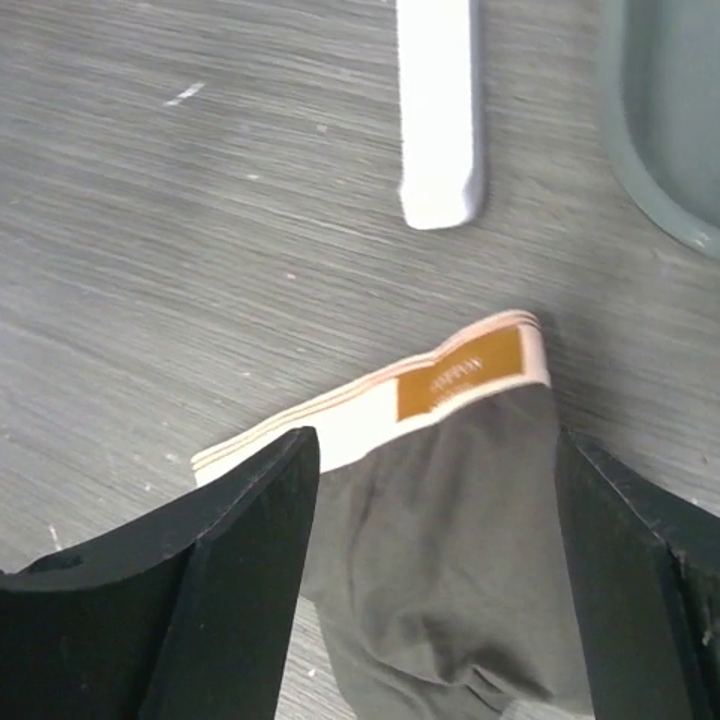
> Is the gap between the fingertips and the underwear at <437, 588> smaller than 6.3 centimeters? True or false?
False.
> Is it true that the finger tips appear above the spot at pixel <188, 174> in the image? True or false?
False.
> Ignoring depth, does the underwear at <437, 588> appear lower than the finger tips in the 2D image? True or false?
True.
